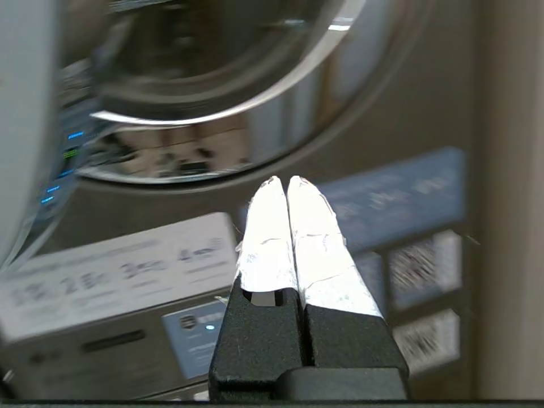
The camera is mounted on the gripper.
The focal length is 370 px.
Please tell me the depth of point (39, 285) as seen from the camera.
15.7 inches or so.
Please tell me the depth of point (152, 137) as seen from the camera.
14.9 inches or so.
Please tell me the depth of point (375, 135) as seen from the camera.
18.0 inches or so.
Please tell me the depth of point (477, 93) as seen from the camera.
19.1 inches or so.
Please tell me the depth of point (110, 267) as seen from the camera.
16.0 inches or so.
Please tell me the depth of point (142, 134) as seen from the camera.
14.7 inches or so.
